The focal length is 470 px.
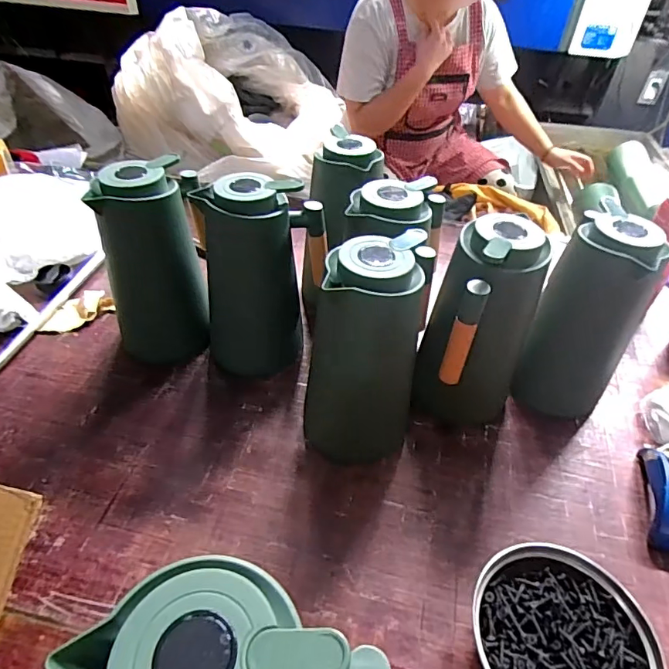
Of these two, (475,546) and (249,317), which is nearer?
(475,546)

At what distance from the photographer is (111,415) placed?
0.61 m

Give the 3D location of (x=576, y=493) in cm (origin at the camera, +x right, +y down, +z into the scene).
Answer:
(28.7, 18.8, 55.8)

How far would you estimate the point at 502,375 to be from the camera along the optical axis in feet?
1.93

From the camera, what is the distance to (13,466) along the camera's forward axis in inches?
21.98

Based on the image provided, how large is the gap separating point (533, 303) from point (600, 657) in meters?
0.33

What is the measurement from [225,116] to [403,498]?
114.8 cm

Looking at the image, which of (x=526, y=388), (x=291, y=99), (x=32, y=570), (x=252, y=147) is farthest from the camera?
(x=291, y=99)

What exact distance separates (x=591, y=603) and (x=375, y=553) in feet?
0.67

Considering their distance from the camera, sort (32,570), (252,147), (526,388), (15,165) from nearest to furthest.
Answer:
(32,570) → (526,388) → (15,165) → (252,147)

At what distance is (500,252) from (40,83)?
2108 millimetres

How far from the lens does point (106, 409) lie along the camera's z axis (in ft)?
2.03

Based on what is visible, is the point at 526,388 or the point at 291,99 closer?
the point at 526,388

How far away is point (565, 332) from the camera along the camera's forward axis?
0.61 metres

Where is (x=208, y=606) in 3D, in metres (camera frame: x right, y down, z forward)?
(-0.059, 0.128, 0.225)

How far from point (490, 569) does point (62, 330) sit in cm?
64.9

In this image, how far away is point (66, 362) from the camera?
2.185 ft

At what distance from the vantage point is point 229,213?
53.2cm

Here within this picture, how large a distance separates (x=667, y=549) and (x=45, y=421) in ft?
2.44

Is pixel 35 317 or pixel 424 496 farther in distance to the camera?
pixel 35 317

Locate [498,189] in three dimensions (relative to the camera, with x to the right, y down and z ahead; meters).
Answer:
(0.455, -0.401, 1.301)

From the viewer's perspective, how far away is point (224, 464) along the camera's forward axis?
0.57m

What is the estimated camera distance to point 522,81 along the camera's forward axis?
2.00m
